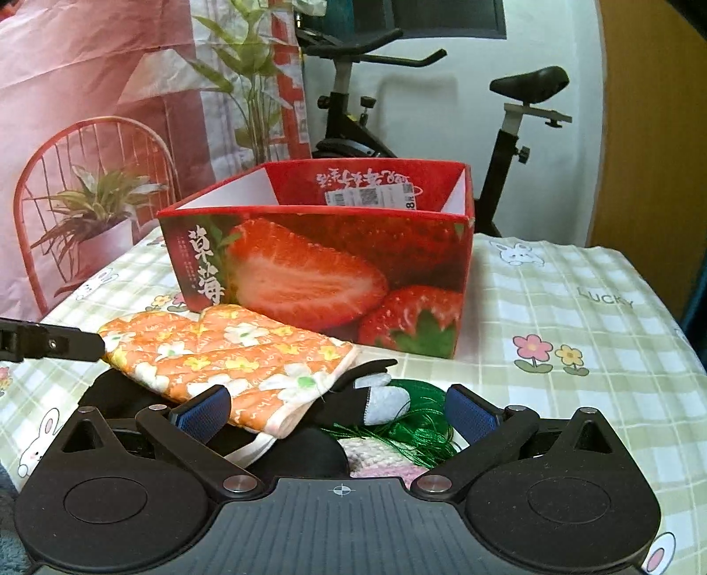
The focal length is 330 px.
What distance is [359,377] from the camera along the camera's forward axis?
214 millimetres

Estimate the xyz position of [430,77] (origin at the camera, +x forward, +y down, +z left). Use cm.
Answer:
(102.0, -90.5, -35.4)

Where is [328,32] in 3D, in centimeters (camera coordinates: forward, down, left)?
(121.2, -137.8, 5.4)

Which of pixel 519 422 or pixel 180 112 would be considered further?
pixel 180 112

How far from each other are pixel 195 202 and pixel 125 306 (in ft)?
0.64

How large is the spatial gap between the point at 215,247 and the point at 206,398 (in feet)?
0.74

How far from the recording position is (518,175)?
41.22 inches

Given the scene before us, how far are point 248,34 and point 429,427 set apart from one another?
41.06 inches

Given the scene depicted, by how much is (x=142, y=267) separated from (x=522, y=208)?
1.26 meters

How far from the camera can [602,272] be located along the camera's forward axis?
1.233 ft

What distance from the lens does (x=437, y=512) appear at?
0.05 metres

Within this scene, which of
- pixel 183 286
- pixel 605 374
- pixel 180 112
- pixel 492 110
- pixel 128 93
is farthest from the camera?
pixel 492 110

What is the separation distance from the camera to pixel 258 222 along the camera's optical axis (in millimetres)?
268

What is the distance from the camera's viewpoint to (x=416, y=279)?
0.25m

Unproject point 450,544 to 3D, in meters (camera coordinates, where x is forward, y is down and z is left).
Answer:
(0.040, 0.037, -0.018)

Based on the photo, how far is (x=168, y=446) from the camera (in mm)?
66

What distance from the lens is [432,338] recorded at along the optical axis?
0.898ft

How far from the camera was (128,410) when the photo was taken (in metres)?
0.19

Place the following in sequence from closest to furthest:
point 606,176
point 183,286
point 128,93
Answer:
1. point 183,286
2. point 606,176
3. point 128,93

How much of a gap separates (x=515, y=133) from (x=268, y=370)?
0.95 metres

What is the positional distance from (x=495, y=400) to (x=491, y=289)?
172 millimetres

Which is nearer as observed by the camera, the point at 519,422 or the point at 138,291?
the point at 519,422

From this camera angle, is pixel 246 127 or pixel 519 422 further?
pixel 246 127
